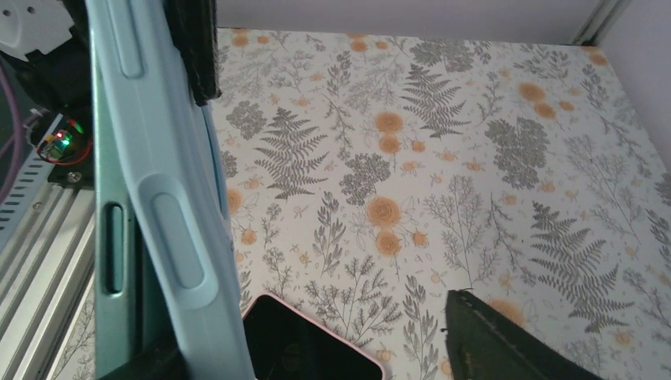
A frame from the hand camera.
Where is the pink-rimmed case at 299,313 left-right relative to the gripper fingers, and how far?
Options: right: 1.8 in | left: 1.8 in
left: 1.8 in
Where is the phone at 299,351 left-right relative to the gripper fingers, and how far?
Options: right: 1.7 in | left: 1.7 in
left: 1.7 in
Moving forward 10 in along where it's aimed, does the hand stay short of the phone at 299,351?
Options: No | Yes
No
From the gripper's perspective, how far above or below its aim is the phone at 299,351?
Options: up: 8.1 in | down: 8.1 in
down: 8.1 in
Forward distance along the gripper's pointing direction, fingertips to the pink-rimmed case at 299,313?
Options: 7.3 in | 15.7 in
7.3 in
